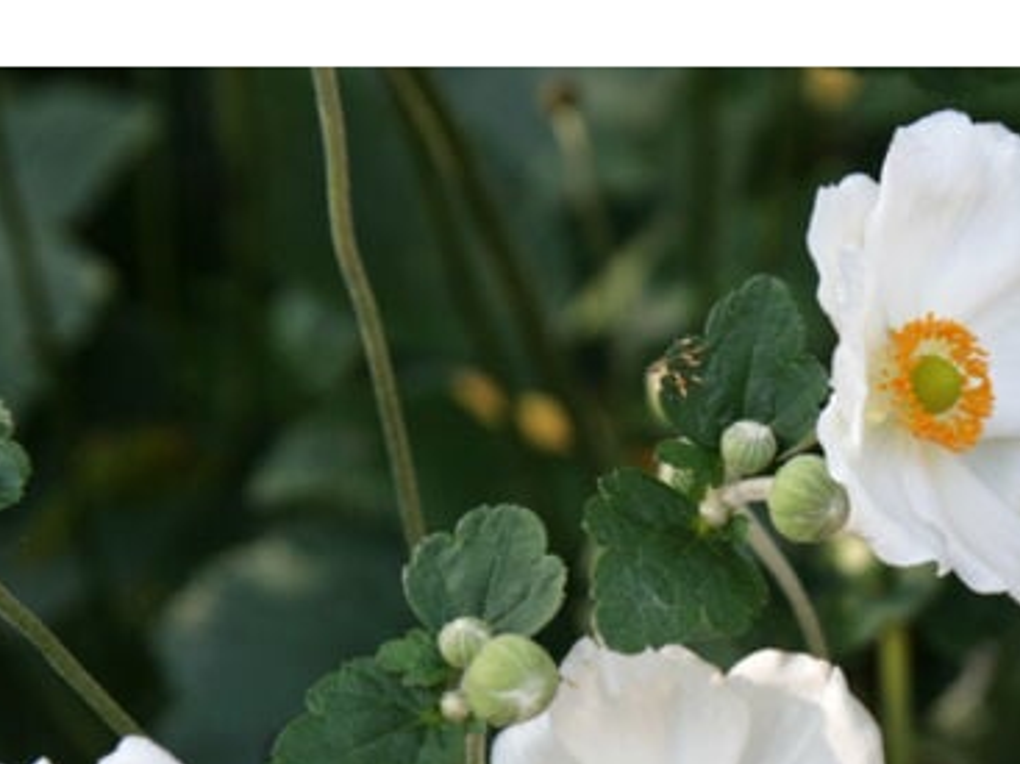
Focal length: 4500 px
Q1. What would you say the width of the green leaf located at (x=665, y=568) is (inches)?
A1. 0.9 in.

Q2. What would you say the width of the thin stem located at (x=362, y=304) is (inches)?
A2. 0.1 in.

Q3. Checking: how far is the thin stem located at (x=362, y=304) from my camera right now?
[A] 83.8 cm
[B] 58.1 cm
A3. B

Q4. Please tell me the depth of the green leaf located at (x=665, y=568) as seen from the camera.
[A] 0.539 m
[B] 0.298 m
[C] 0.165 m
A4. A

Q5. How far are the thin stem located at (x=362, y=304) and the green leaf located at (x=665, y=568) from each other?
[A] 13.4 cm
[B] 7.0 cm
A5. B

